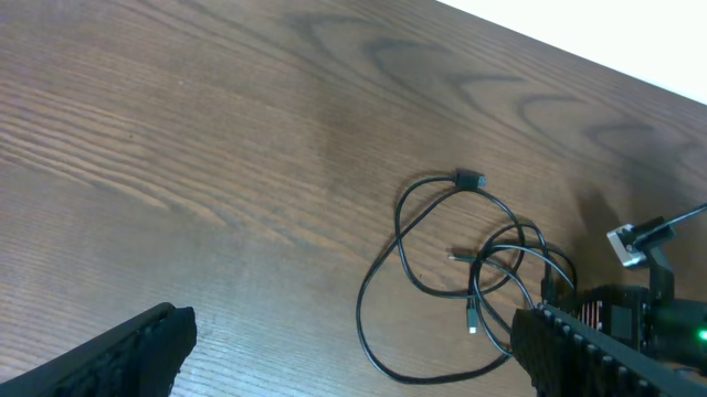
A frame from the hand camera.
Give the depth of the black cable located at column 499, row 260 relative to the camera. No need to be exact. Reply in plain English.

The camera is 42 centimeters from the black cable located at column 499, row 260.

